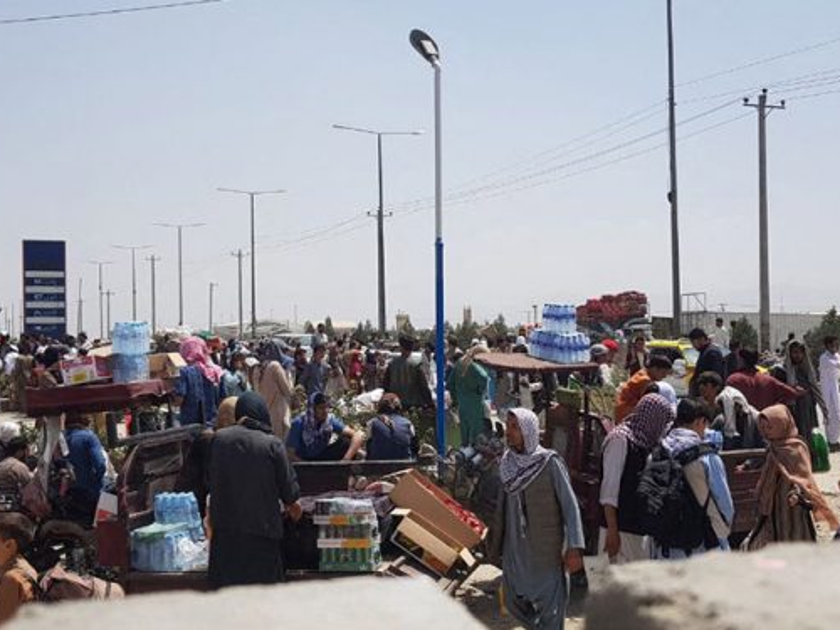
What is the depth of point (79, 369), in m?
10.586
